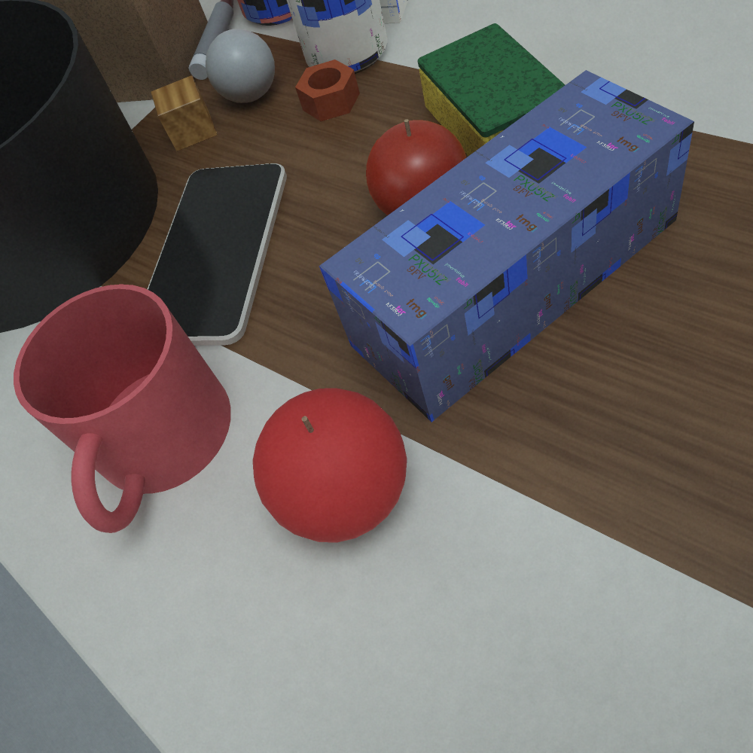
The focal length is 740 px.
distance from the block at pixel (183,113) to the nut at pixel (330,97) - 10.8 centimetres
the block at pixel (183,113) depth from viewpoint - 53.5 centimetres
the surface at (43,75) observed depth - 54.2 centimetres
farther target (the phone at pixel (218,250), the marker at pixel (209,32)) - the marker
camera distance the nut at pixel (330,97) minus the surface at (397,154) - 10.5 centimetres
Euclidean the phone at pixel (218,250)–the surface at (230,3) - 29.1 centimetres
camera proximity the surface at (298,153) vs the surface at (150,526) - the surface at (150,526)
